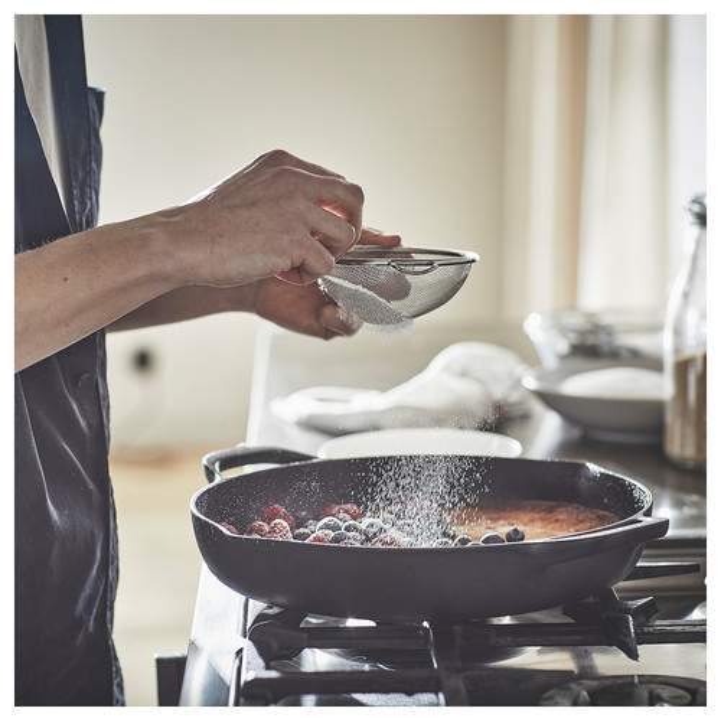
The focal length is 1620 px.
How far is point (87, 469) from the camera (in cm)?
118.5
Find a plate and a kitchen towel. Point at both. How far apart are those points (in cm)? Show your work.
Plate: at (420, 443), depth ≈ 142.0 cm
Kitchen towel: at (421, 397), depth ≈ 153.4 cm
Gap across the image ≈ 3.8 cm
Depth gap = 153.4 − 142.0 = 11.4 cm
Distance = √(gap across the image² + depth gap²) = √(3.8² + 11.4²) = 12.0 cm
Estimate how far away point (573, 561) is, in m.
0.988
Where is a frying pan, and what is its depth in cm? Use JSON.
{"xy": [416, 567], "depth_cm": 97.0}
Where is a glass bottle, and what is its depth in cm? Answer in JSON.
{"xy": [687, 351], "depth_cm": 136.5}
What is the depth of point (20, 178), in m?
1.098
